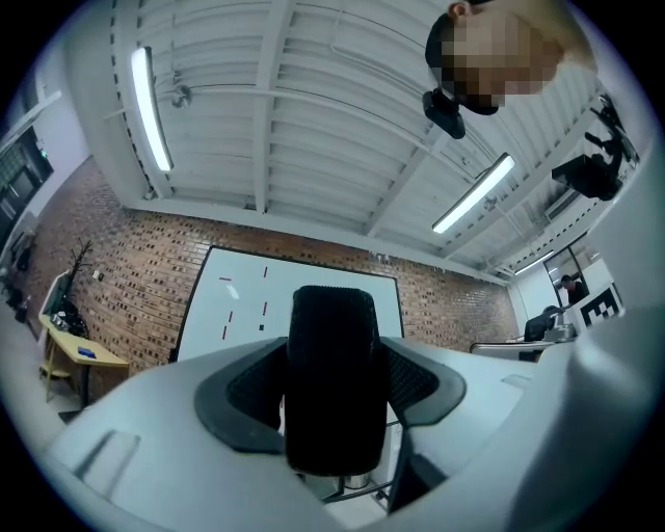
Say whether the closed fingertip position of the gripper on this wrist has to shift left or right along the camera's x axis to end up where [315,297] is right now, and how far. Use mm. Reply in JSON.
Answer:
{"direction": "left", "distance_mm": 18}

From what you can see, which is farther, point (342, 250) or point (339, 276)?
point (342, 250)

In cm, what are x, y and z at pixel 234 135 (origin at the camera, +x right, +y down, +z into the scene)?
(-98.6, -129.9, 114.7)

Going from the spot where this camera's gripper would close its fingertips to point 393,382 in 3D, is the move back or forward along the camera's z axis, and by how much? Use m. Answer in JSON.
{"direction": "back", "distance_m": 0.036}

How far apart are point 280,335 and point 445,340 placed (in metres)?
2.211

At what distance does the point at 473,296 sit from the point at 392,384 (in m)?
3.695

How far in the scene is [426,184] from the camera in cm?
162.3

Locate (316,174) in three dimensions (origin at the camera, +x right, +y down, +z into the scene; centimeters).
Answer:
(-18.4, -102.1, 160.9)

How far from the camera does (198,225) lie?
1488 mm

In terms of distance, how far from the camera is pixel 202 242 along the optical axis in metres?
1.421

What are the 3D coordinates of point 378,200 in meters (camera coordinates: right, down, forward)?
(0.594, -0.843, 1.903)

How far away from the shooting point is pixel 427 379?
0.061 meters

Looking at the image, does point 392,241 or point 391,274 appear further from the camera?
point 392,241

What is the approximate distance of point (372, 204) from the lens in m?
1.968

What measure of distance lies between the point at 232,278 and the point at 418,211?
7.542ft

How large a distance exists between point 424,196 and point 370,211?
0.748 m

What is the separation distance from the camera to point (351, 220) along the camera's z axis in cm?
224.3

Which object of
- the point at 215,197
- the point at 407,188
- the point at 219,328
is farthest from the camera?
the point at 215,197

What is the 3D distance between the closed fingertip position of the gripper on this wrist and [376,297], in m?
0.881

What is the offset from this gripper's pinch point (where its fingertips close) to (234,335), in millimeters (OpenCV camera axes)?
(-456, 267, 501)

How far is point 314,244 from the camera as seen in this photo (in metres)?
1.854

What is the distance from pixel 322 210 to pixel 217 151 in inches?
58.03

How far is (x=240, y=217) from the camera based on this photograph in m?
1.716

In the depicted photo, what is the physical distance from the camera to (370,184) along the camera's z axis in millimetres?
1713

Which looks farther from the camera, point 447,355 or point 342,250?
point 342,250

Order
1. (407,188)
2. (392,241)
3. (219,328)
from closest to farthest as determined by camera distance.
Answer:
(219,328) < (407,188) < (392,241)

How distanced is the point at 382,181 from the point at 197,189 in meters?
2.444
